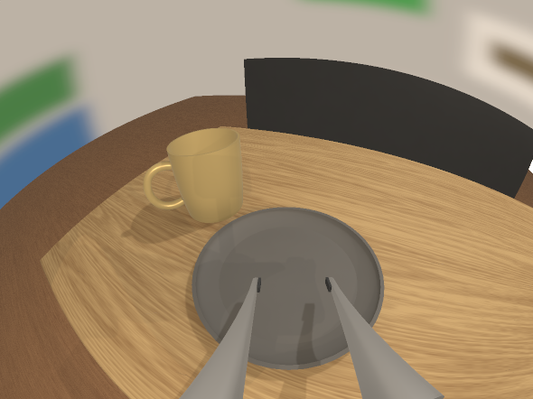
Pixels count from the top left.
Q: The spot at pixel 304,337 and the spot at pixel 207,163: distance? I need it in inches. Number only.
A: 7
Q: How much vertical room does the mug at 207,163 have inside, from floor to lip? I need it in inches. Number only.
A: 3
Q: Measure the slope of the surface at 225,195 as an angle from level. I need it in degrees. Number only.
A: 87
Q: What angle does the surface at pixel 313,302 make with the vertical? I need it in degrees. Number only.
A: 90
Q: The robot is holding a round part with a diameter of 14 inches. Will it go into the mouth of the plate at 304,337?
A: no
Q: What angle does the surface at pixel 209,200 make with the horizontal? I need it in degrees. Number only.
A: 86
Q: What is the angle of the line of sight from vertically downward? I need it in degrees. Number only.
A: 53
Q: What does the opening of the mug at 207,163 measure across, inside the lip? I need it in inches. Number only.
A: 3
